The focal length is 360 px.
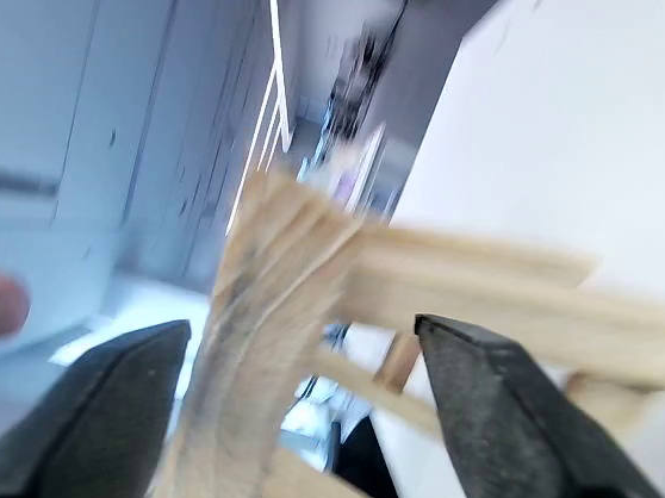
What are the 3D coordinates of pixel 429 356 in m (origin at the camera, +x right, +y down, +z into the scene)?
(0.026, 0.029, 0.094)

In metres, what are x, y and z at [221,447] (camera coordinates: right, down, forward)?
(-0.033, 0.058, 0.100)

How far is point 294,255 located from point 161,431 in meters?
0.06

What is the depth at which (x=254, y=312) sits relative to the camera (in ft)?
0.34

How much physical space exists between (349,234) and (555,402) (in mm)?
66

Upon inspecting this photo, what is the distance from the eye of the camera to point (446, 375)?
8.6cm

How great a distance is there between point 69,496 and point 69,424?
0.01 metres

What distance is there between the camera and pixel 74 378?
0.198 feet

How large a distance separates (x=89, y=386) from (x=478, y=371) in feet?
0.23

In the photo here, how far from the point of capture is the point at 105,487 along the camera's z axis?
0.189ft

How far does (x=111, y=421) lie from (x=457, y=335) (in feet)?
0.23

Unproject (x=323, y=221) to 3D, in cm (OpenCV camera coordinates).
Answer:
(-0.3, -0.8, 10.7)

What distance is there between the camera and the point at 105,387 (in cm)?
6.0

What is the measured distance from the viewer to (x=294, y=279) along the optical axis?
0.11 m

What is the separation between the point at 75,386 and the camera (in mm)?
58

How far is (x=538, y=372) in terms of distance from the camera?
0.06 m

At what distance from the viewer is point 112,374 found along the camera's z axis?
62 millimetres
